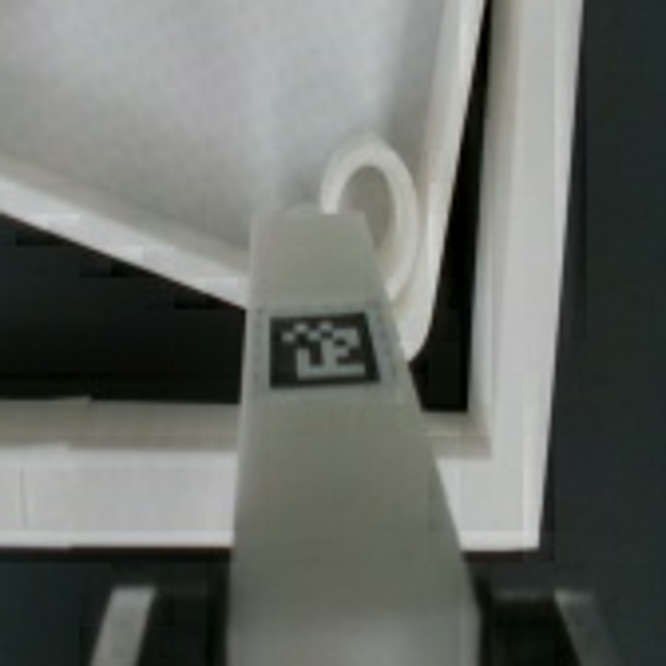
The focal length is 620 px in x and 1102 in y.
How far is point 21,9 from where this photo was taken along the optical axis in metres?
0.220

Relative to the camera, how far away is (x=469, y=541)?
24.4 cm

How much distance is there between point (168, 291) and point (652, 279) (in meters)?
0.198

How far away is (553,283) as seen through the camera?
0.230 metres

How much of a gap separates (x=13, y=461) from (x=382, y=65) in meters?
0.156

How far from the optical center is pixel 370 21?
0.233 m

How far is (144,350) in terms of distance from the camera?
0.245 metres

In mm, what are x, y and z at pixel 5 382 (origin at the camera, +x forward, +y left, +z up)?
(240, 127, -11)

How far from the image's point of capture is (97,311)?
0.240 meters

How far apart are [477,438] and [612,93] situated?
0.308 feet

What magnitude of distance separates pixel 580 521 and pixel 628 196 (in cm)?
8.0

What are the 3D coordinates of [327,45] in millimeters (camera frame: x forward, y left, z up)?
(233, 2, 61)

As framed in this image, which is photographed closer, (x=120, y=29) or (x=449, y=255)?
(x=120, y=29)

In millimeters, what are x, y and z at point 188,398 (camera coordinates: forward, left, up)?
(249, 58, -15)

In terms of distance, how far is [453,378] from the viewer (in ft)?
0.856

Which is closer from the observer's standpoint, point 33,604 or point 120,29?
point 120,29

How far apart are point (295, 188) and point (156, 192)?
5.3 cm

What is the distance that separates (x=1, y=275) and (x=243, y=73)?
102 millimetres

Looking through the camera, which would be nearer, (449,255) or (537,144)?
(537,144)

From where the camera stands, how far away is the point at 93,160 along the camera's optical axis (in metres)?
0.230

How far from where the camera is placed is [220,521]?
0.752ft
